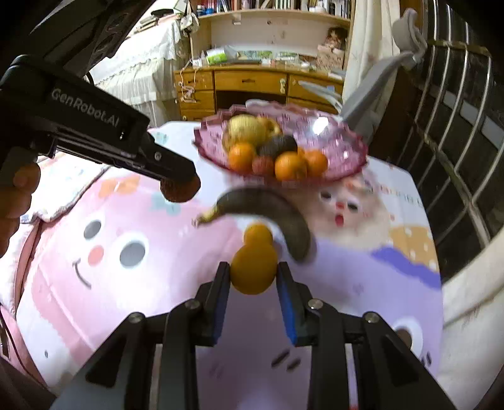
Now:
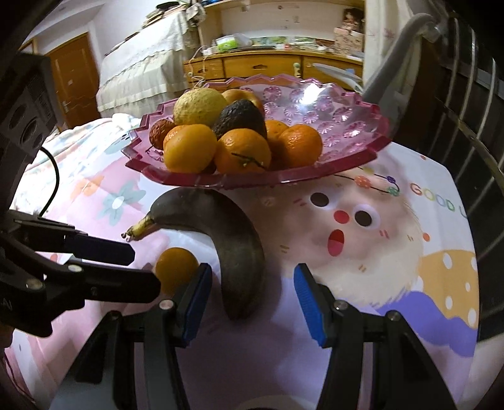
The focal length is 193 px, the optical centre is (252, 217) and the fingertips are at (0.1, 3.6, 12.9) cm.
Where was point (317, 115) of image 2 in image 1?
[317, 138]
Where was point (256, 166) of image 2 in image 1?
[301, 177]
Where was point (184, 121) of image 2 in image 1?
[240, 140]
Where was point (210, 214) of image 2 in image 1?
[273, 204]
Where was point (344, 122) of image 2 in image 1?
[337, 146]
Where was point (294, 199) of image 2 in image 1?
[310, 194]
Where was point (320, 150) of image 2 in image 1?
[327, 166]
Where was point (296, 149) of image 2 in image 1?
[314, 166]
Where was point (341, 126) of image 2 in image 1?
[336, 149]
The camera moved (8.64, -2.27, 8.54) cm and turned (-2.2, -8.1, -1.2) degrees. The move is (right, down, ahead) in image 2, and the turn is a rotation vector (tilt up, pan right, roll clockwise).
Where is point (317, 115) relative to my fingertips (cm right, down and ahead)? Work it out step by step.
Same point in image 1: (317, 138)
Lens distortion: significant, but it mostly cancels in the depth
With the camera's turn undone = (317, 138) rotated by (2.2, 8.1, 1.2) degrees = (352, 126)
Parallax in x = 352 − 317 = 35 px
Pixels from centre = 352 − 252 = 100 px
Depth = (focal length × move right − pixels from centre × move ahead) / parallax = (193 × 8.64 − 100 × 8.54) / 35 = (1667.52 − 854) / 35 = 813.52 / 35 = 23.2 cm
Right of the camera ≈ 9.0 cm
Down from the camera ≈ -14.2 cm
From the fingertips = (right, down, depth) − fingertips = (9.0, -14.2, 23.2) − (0.1, 3.6, 12.9) = (8.9, -17.8, 10.3) cm
Would the fingertips close on that exact spot? no
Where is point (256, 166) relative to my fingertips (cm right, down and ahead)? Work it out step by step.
Same point in image 1: (301, 177)
Lens distortion: small
With the camera's turn undone = (301, 177) rotated by (2.2, 8.1, 1.2) degrees = (333, 168)
Parallax in x = 333 − 256 = 77 px
Pixels from centre = 333 − 252 = 81 px
Depth = (focal length × move right − pixels from centre × move ahead) / parallax = (193 × 8.64 − 81 × 8.54) / 77 = (1667.52 − 691.74) / 77 = 975.78 / 77 = 12.7 cm
Right of the camera = (x − centre x) × depth / focal length = (256 − 252) × 12.7 / 193 = 0.3 cm
Down from the camera = (y − centre y) × depth / focal length = (166 − 217) × 12.7 / 193 = -3.4 cm
From the fingertips = (right, down, depth) − fingertips = (0.3, -3.4, 12.7) − (0.1, 3.6, 12.9) = (0.2, -7.0, -0.2) cm
Would the fingertips close on that exact spot? no
